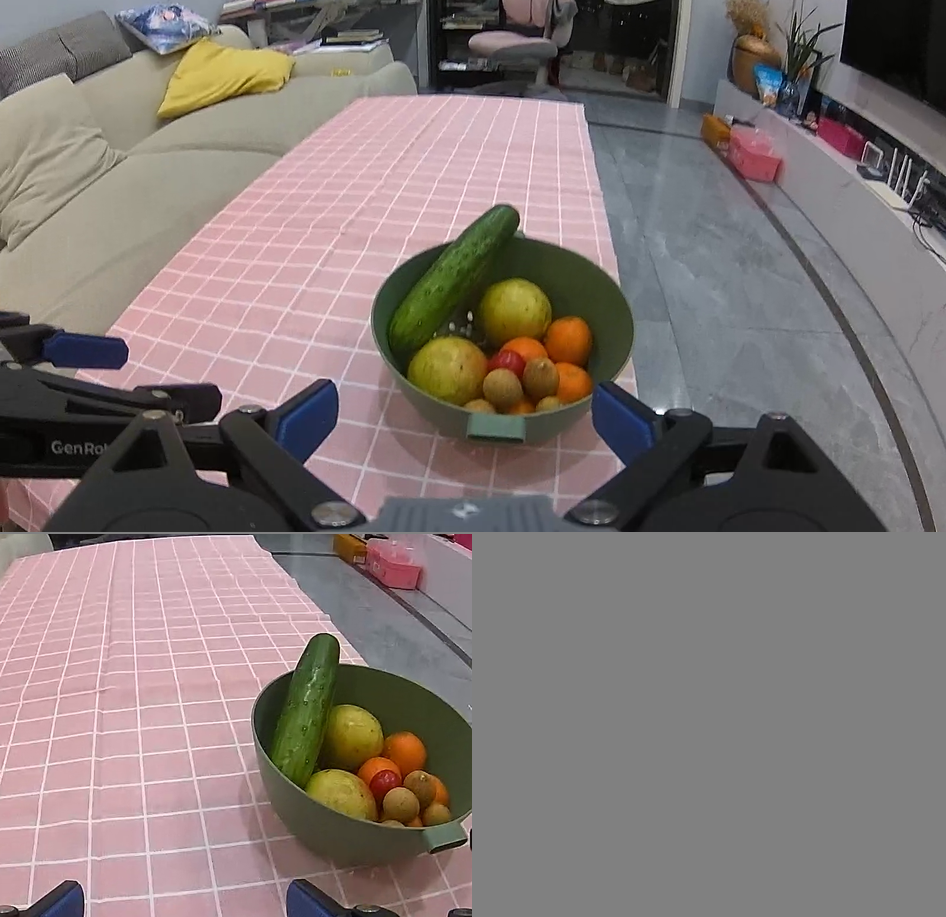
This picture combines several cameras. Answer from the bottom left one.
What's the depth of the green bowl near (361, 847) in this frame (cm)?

about 27.5 cm

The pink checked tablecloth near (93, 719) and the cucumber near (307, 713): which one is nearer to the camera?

the cucumber

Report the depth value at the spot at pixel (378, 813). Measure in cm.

about 31.7 cm

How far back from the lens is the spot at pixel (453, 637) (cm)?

about 162.9 cm

